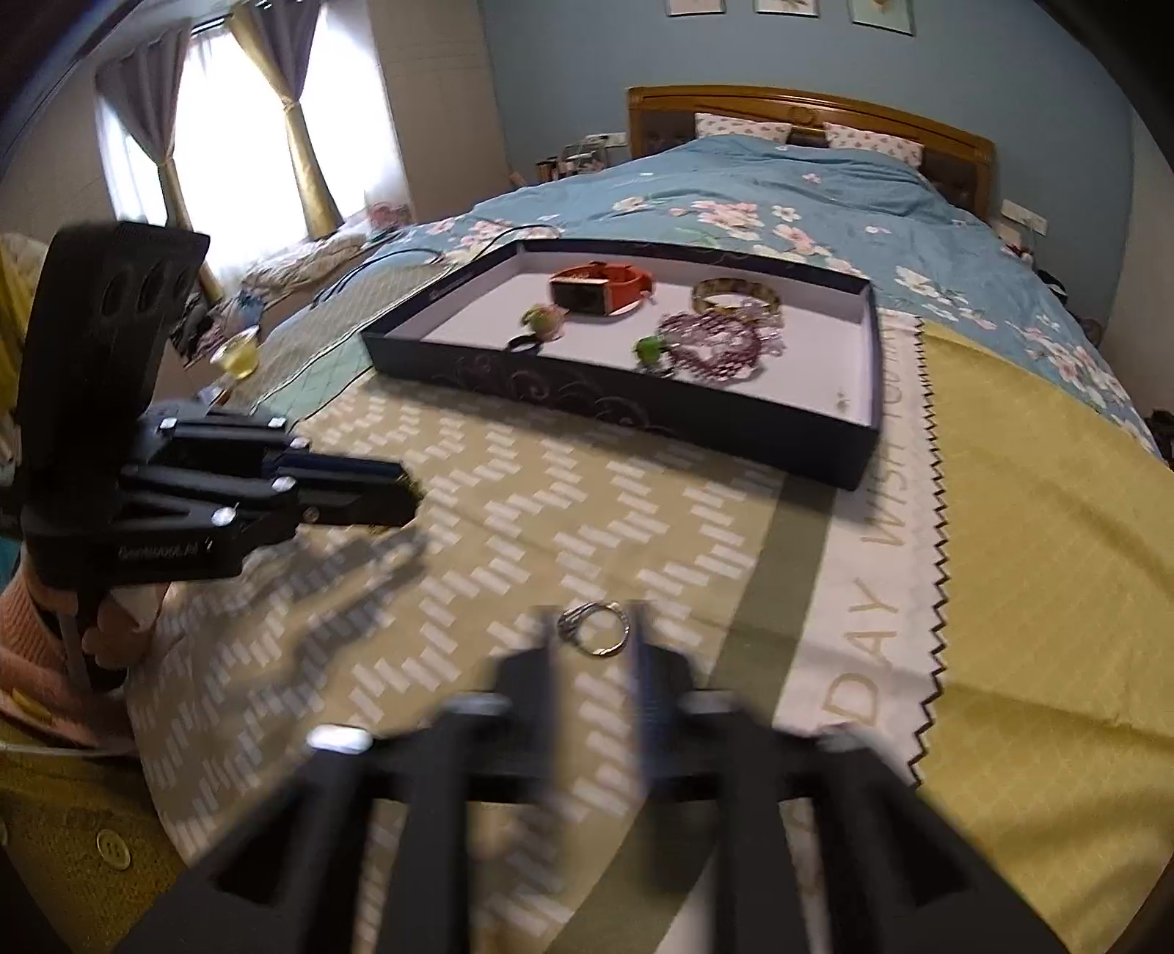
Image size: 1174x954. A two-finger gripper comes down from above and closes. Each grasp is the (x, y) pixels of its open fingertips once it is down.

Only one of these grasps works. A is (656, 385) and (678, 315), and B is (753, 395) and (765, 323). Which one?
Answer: A

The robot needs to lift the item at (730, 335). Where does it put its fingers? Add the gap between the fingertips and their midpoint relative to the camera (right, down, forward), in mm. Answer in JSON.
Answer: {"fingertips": [[647, 331], [775, 360]], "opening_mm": 79, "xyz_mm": [68, -94, 239]}

